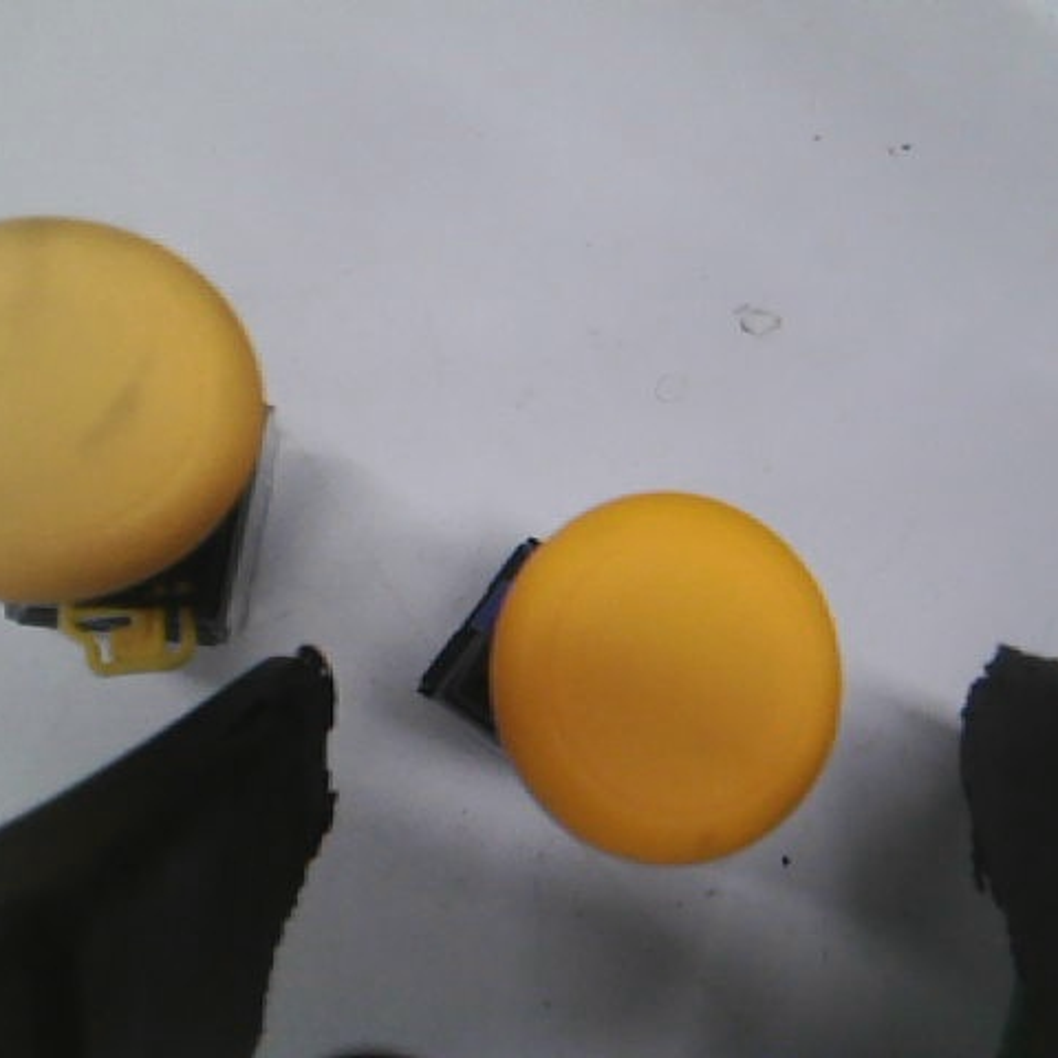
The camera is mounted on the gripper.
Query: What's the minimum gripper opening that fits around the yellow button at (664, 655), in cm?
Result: Roughly 3.8cm
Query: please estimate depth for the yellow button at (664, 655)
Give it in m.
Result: Roughly 0.114m
